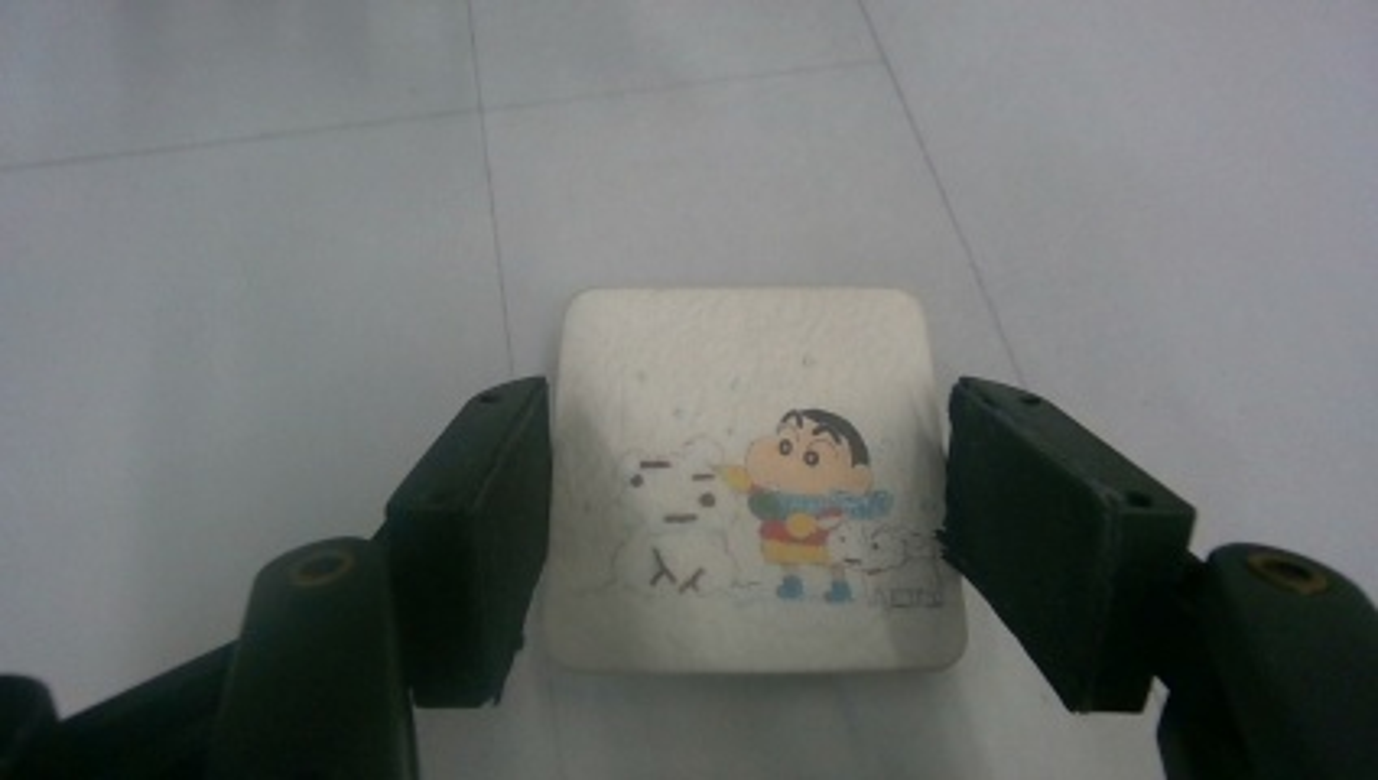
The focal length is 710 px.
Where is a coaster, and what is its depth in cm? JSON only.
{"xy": [749, 430], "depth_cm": 8.9}
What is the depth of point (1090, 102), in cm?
15.9
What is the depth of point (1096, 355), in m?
0.134
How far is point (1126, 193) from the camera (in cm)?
15.0
